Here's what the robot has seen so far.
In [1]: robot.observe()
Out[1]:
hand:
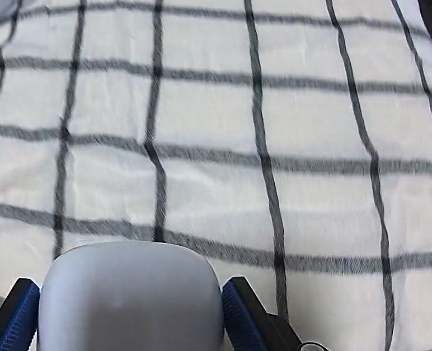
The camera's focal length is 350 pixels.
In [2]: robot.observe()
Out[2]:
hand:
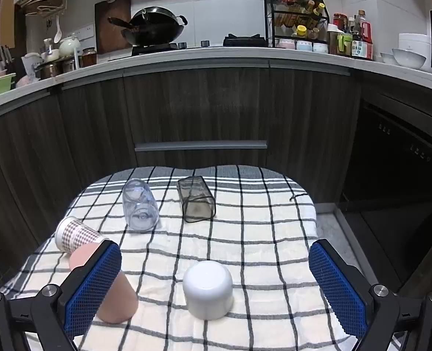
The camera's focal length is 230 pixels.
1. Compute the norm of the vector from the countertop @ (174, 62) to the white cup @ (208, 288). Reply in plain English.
My estimate is 804 mm.
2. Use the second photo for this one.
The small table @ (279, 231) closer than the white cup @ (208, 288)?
no
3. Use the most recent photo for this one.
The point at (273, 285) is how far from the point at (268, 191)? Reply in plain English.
Estimated: 257 mm.
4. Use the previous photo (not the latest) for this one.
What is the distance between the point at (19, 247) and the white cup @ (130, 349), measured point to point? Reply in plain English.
The distance is about 111 mm.
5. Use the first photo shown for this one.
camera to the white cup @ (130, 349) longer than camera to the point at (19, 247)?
no
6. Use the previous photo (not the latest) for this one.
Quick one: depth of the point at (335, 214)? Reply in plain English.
Somewhere near 167 mm.
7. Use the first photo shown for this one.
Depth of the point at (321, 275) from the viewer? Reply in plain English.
Close to 158 mm.
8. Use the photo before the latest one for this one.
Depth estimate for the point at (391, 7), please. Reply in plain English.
I'd estimate 216 mm.
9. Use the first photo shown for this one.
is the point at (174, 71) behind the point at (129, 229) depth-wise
yes
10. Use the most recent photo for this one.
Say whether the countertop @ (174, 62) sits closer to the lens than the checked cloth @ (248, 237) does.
no
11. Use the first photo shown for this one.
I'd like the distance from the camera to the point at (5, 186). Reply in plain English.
About 168 mm from the camera.
